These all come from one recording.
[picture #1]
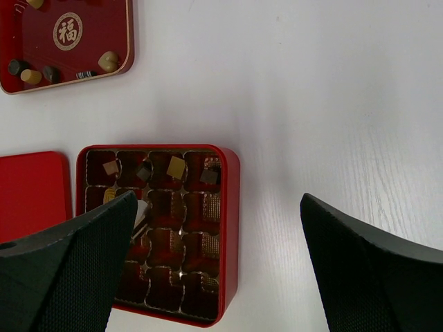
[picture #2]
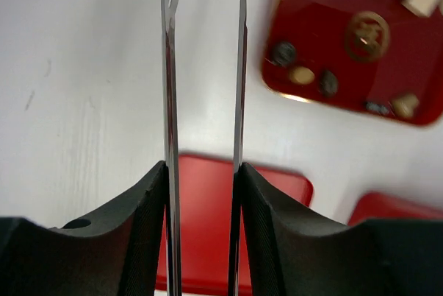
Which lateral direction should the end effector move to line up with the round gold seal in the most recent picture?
right

